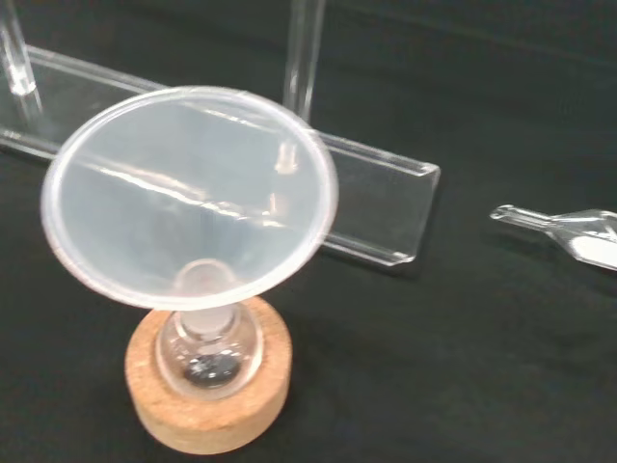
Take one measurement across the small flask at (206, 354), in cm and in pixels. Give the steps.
Actual span ≈ 5.2 cm
Opposite edges: (156, 361), (265, 346)
Span in the image = √((265 − 156)² + (361 − 346)²) = 110 px
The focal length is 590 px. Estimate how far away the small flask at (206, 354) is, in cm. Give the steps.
Depth = focal length × actual span / span in the image = 590 × 5.2 / 110 = 27.9 cm
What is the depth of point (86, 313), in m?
0.33
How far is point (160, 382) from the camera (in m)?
0.27
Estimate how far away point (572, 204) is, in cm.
42.3
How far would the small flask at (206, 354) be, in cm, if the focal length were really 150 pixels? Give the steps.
Depth = focal length × actual span / span in the image = 150 × 5.2 / 110 = 7.1 cm
